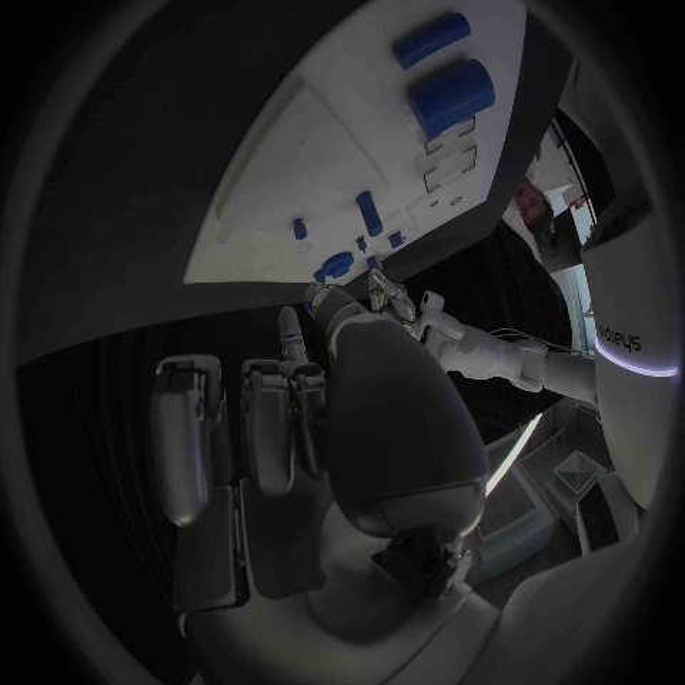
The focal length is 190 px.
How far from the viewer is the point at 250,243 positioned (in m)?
0.190

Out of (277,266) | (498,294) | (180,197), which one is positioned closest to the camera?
(180,197)

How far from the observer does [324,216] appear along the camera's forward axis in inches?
7.27

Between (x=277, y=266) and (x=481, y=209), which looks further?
(x=481, y=209)

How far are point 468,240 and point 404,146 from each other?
0.607 m

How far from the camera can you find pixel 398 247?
1.303 ft

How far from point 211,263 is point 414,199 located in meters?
0.274

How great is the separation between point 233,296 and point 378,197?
0.250 metres

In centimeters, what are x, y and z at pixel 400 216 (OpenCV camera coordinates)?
(9.9, -15.8, 26.8)

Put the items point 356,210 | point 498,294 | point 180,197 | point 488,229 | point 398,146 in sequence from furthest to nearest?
point 498,294, point 488,229, point 356,210, point 398,146, point 180,197

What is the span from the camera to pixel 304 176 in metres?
0.127

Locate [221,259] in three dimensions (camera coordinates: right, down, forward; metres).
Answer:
(-0.131, -0.075, 0.187)

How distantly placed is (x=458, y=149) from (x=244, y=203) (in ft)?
0.682

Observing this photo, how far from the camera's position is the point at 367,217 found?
17.5 centimetres

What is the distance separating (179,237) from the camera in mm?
132

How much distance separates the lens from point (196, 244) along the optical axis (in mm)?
148

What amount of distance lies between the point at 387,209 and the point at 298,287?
0.223 metres

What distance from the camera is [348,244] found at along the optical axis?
11.74 inches

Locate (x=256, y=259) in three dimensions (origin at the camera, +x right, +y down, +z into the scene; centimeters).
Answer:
(-10.4, -8.5, 22.4)

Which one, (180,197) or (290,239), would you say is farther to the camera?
(290,239)

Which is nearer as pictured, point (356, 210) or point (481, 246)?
point (356, 210)

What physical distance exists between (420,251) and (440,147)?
0.383 meters

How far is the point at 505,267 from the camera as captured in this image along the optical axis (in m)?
1.061
